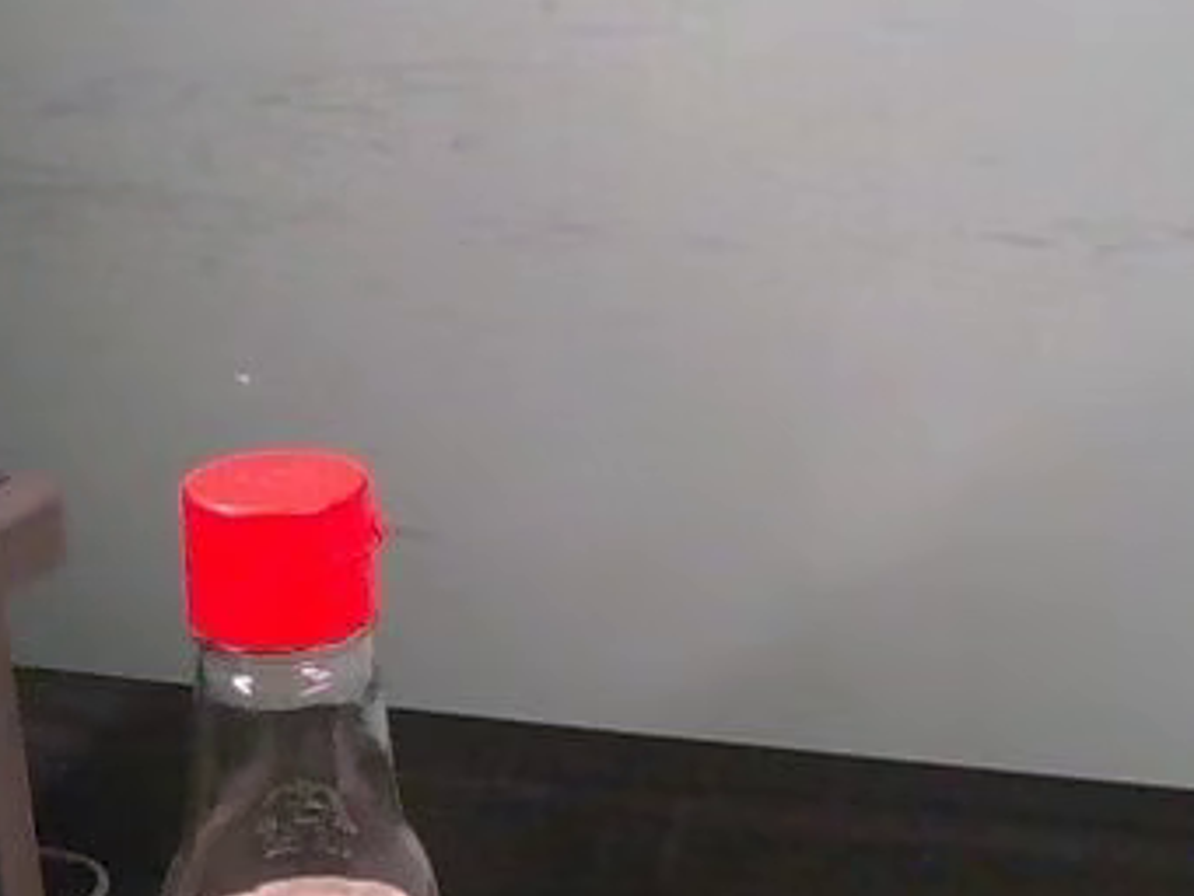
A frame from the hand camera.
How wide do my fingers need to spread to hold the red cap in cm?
around 2.8 cm

